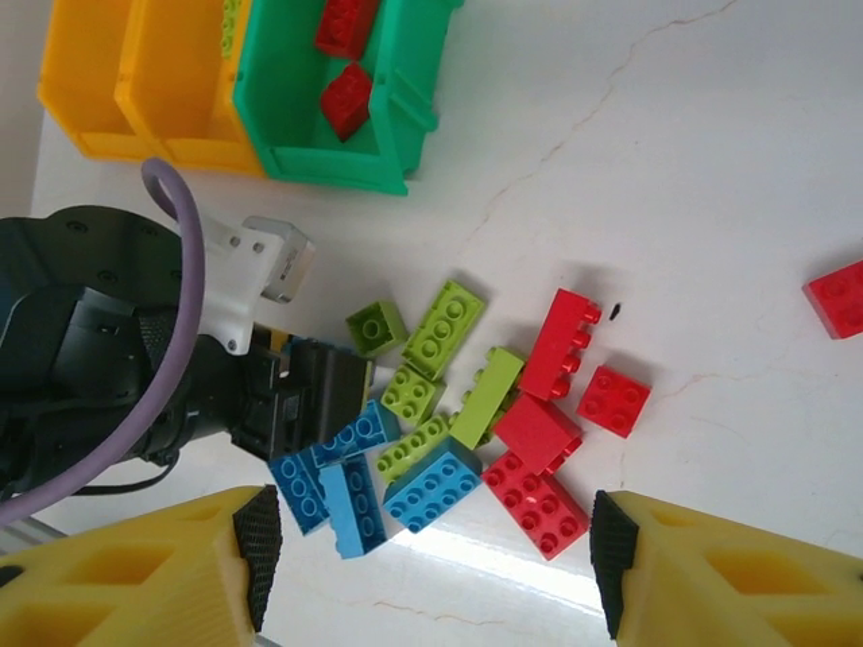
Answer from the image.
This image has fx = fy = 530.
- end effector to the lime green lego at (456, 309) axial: 25.5 cm
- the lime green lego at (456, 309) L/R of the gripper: right
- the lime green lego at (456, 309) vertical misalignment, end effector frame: down by 8.0 cm
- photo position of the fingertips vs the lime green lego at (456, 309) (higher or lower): lower
